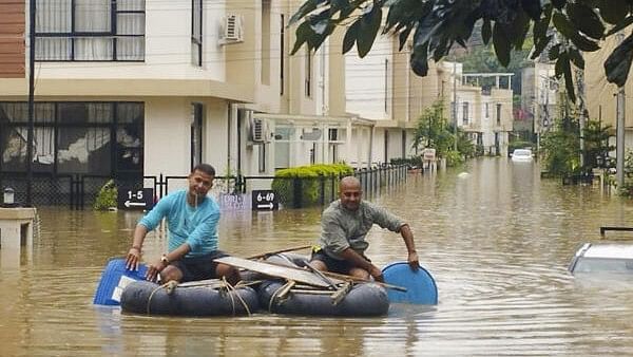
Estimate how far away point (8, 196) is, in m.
25.09
